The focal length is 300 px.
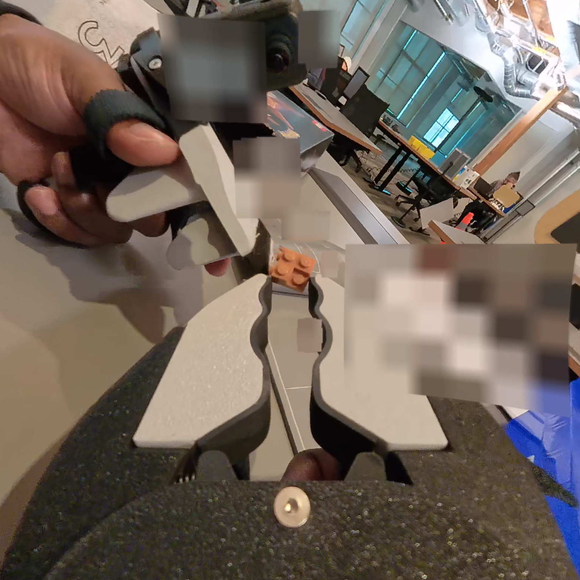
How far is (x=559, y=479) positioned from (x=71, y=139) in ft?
1.187

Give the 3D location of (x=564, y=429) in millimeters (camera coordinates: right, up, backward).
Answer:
(221, -114, -239)

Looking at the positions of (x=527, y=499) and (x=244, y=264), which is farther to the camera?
(x=244, y=264)

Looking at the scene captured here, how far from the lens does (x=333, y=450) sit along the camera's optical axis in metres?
0.073

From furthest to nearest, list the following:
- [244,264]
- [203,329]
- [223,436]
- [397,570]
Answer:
[244,264] → [203,329] → [223,436] → [397,570]

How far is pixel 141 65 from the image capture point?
0.138 meters

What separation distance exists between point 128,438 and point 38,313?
0.471 feet

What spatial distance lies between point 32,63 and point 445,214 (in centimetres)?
444.2

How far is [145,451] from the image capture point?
0.060m

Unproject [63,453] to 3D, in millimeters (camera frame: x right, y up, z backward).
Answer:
(-46, -33, -59)

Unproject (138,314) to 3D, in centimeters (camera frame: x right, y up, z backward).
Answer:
(-9.8, -1.7, -19.3)

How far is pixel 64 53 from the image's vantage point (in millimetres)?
144

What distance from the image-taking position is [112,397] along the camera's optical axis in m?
0.071

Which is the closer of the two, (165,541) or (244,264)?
(165,541)

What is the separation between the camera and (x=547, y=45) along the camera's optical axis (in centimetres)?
493.8

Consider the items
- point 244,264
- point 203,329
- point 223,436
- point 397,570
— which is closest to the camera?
point 397,570

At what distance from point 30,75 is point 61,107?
1.6 cm

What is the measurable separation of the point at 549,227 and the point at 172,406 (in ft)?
1.856

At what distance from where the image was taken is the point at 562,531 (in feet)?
0.487

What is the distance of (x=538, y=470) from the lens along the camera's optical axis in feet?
0.553

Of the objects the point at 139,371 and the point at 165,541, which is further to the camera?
the point at 139,371

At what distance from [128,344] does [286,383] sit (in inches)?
4.19

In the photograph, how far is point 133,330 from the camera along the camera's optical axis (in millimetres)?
183
